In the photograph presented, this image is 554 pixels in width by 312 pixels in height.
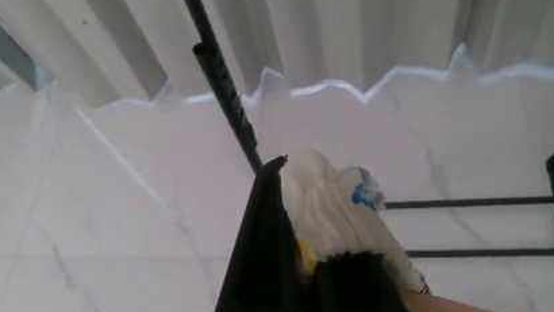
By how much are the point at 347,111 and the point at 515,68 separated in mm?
511

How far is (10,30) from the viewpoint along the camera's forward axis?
1316 millimetres

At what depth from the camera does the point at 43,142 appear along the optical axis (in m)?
1.575

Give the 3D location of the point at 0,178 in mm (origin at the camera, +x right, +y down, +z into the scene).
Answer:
(-1005, 83, 1526)

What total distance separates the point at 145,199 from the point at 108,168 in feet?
0.655

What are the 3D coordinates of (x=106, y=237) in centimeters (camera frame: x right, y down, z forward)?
(-53.9, 25.7, 133.7)

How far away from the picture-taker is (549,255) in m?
1.102

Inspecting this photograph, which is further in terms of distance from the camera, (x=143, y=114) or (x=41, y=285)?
(x=143, y=114)

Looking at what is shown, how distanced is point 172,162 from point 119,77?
0.341m

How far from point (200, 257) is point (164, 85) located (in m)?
0.670

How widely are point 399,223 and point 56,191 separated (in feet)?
3.698

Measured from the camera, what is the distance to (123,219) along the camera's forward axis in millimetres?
1362

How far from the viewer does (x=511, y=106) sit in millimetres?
1343

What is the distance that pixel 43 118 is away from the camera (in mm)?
1634

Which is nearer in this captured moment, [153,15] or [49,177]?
[153,15]

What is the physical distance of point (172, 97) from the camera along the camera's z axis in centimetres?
157.2

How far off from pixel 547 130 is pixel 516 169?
0.159 metres

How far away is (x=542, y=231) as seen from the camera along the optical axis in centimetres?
113.6

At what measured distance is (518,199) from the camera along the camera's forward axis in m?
1.182

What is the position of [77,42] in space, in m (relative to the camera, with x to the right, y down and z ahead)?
(-0.626, -0.356, 1.358)

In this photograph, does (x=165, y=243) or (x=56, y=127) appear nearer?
(x=165, y=243)
